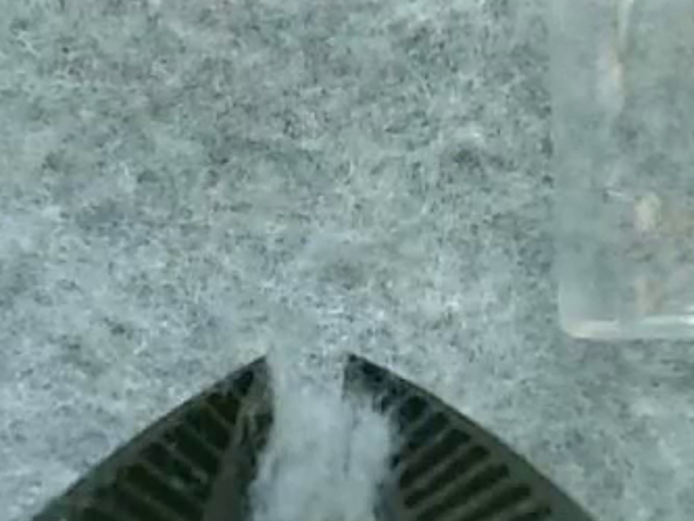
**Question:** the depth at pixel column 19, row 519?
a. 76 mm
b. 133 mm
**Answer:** b. 133 mm

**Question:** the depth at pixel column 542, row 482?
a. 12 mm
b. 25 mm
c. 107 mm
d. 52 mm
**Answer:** c. 107 mm

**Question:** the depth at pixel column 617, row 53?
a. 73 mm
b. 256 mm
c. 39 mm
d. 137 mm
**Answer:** d. 137 mm

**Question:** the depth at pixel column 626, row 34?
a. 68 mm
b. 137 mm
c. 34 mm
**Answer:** b. 137 mm

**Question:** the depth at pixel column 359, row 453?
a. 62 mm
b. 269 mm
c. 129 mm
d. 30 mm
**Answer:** c. 129 mm

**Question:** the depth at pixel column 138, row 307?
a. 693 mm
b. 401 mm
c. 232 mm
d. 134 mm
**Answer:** d. 134 mm

